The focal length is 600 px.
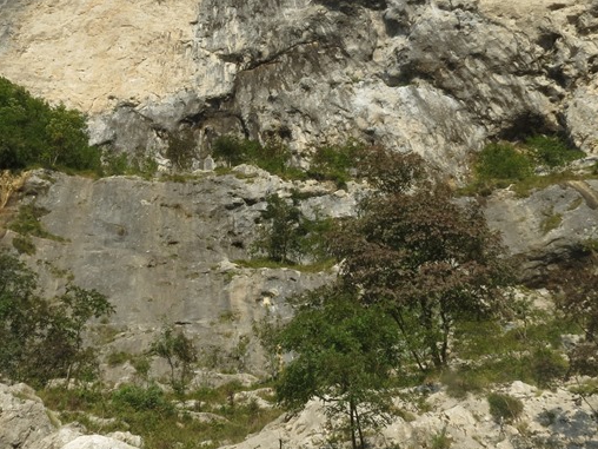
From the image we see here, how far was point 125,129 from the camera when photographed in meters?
34.9

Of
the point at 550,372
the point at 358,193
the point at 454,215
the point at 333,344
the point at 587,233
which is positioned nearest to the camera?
the point at 333,344

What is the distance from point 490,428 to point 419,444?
1338 millimetres

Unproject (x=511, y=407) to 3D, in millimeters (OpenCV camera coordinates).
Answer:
(3924, 3363, 11673)

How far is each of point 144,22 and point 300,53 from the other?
11.9 metres

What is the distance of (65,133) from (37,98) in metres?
7.34

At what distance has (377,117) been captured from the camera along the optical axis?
32846 millimetres

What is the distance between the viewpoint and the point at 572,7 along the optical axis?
33.9m

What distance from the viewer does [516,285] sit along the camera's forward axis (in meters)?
19.2

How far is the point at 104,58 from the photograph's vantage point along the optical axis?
1515 inches

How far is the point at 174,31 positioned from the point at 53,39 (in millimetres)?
8427

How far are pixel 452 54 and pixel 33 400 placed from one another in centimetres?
2877

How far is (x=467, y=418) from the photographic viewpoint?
38.1 ft

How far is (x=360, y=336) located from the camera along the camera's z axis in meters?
11.1

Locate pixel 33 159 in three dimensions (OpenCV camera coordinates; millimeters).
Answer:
(-12831, -3117, 28011)

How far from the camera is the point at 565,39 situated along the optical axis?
33.3 m

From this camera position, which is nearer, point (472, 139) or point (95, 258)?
point (95, 258)

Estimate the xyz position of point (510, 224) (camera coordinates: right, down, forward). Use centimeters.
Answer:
(862, -4, 2515)

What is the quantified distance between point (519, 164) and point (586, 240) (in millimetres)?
9154

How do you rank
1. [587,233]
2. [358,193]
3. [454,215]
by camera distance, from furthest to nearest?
1. [358,193]
2. [587,233]
3. [454,215]

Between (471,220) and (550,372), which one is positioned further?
(471,220)

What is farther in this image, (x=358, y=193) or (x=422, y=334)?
(x=358, y=193)

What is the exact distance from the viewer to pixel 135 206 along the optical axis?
87.3 feet
